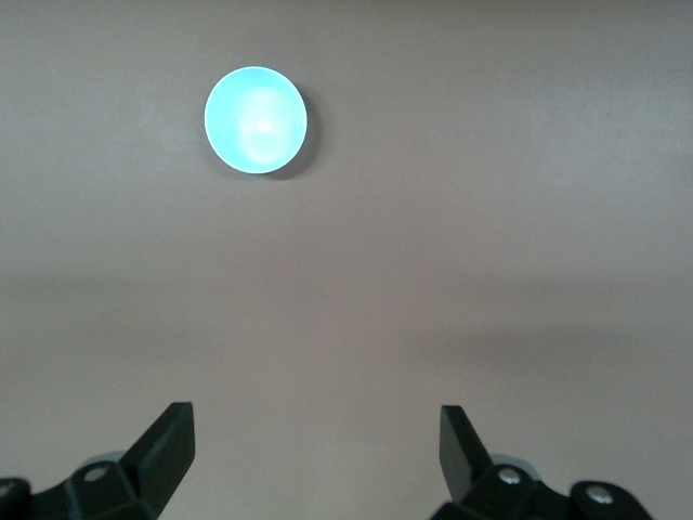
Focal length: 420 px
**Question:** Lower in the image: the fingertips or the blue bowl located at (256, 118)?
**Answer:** the fingertips

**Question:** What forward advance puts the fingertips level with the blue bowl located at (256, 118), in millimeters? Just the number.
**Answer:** 383

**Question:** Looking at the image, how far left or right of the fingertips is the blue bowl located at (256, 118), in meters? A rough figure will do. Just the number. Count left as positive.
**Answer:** +0.10

